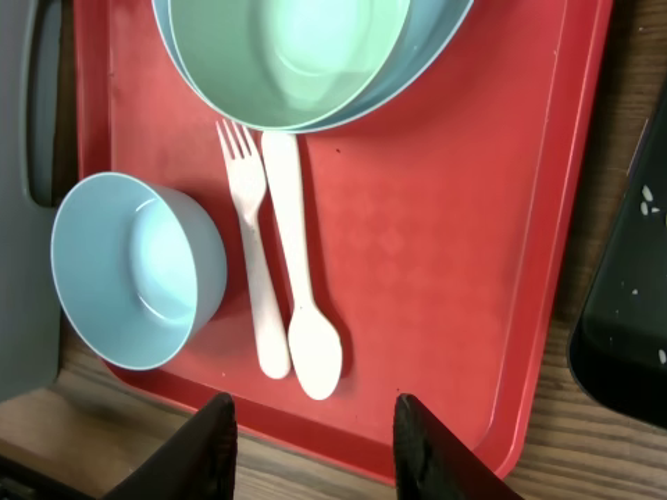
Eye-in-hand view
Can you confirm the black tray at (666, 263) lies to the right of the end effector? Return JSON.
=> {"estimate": true}
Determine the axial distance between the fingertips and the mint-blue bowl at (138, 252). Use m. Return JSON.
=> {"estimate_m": 0.216}
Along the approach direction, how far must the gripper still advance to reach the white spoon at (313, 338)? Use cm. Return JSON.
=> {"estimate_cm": 14.4}
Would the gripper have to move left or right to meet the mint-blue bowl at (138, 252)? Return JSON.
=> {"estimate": "left"}
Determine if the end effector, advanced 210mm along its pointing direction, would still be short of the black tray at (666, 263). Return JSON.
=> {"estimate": false}
